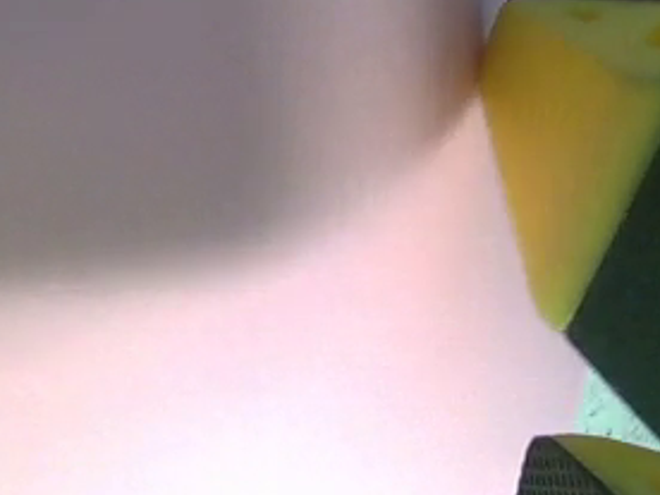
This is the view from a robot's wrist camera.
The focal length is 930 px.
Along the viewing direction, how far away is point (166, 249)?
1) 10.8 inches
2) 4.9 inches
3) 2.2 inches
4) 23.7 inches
2
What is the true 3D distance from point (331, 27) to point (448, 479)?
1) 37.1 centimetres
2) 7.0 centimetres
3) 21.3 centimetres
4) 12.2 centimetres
4
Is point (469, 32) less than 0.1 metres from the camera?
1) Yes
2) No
2
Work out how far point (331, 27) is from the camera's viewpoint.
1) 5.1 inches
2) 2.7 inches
1
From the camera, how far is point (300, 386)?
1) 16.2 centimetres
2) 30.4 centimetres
1
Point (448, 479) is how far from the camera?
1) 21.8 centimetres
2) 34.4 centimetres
1
